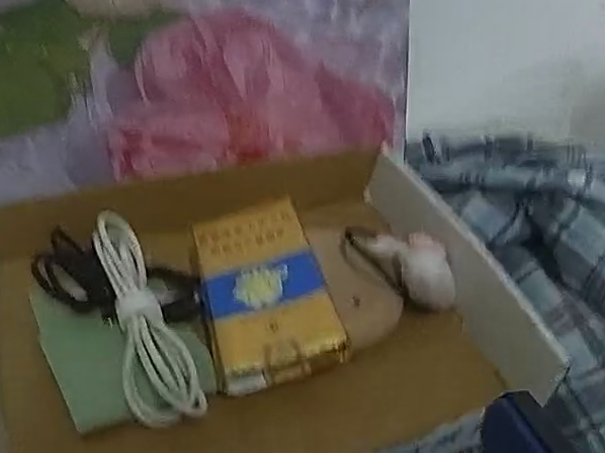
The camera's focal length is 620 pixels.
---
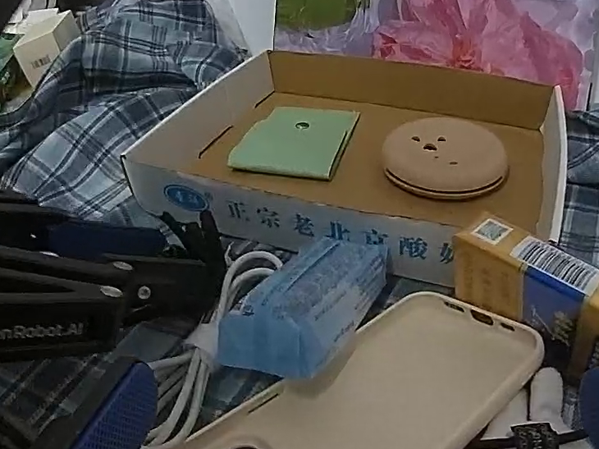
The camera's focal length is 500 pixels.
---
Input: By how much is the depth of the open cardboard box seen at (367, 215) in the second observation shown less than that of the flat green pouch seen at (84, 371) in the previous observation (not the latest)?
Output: 3.9 centimetres.
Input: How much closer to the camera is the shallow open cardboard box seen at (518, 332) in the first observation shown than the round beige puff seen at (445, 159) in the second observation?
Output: 4.3 centimetres.
